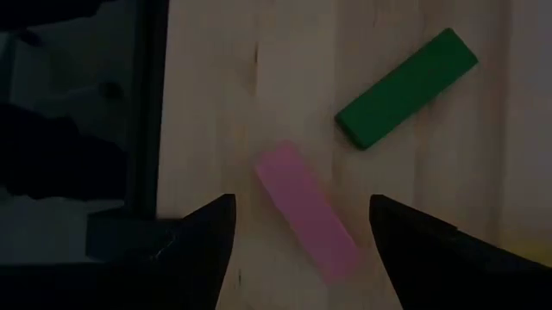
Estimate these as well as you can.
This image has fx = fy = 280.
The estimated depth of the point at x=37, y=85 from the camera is 18 cm.
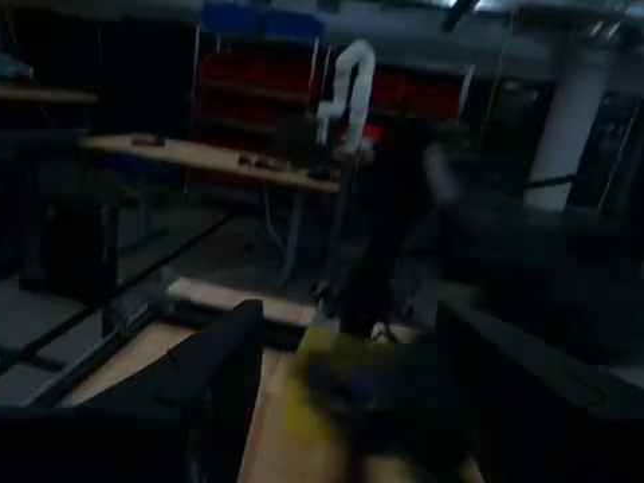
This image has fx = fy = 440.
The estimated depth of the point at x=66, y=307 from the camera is 236 cm.
